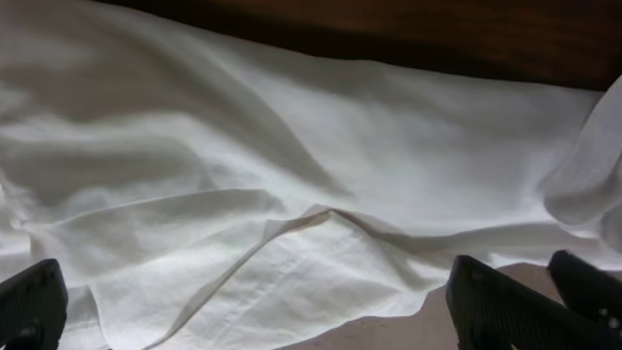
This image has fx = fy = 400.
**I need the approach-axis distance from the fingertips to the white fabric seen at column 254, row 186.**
roughly 2.5 inches

